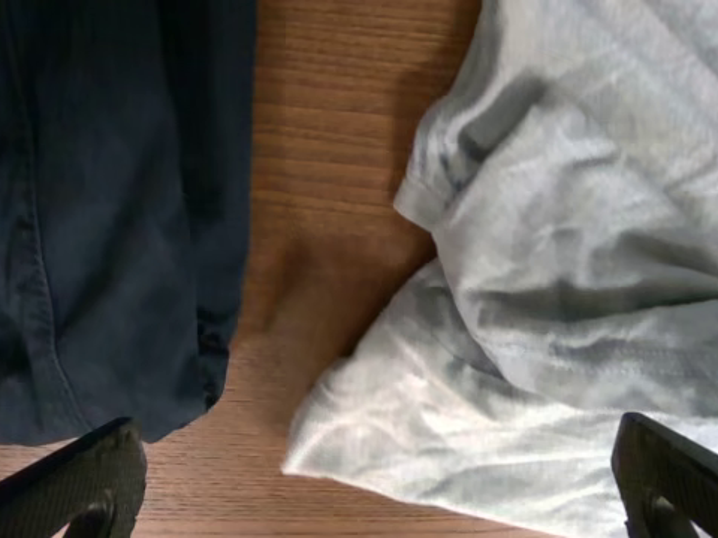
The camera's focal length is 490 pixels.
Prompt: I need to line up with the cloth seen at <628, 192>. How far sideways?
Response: That's 0.086 m to the right.

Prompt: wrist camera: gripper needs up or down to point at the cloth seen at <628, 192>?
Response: In the picture, up.

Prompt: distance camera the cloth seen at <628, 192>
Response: The depth is 0.168 m.

